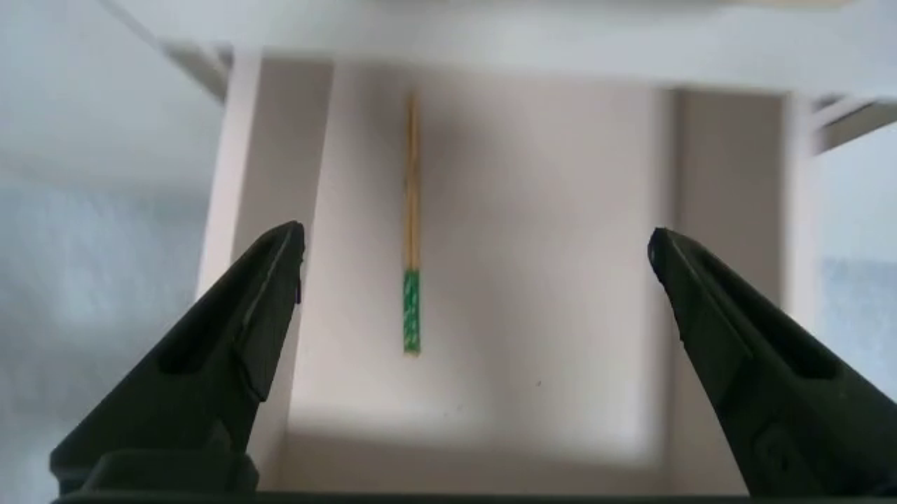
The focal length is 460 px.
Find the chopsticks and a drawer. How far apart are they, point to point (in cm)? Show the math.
Chopsticks: at (411, 223), depth ≈ 43.0 cm
Drawer: at (562, 280), depth ≈ 42.0 cm
Offset across the image ≈ 14.9 cm
Depth offset = 43.0 - 42.0 = 1.0 cm
Total distance = √(offset across the image² + depth offset²) = √(14.9² + 1.0²) = 14.9 cm
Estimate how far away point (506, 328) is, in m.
0.418
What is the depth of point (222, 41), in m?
0.238
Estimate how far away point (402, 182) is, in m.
0.442
